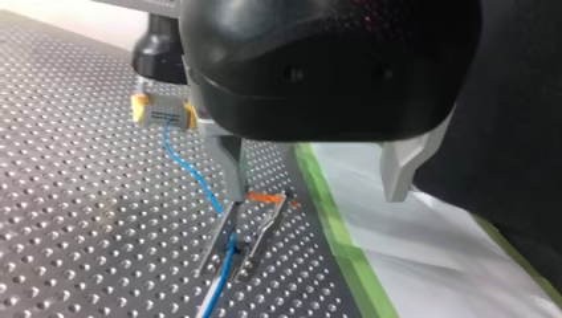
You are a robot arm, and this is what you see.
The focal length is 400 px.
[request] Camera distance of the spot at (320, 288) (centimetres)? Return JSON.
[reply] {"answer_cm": 42.1}
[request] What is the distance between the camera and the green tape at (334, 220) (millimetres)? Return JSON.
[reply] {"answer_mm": 552}
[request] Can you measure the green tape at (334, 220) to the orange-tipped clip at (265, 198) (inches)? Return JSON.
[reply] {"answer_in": 13.9}
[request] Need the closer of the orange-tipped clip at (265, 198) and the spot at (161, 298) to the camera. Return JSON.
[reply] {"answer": "orange-tipped clip at (265, 198)"}
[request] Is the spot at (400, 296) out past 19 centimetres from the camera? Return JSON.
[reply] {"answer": true}
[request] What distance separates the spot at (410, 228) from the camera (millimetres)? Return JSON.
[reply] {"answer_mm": 653}
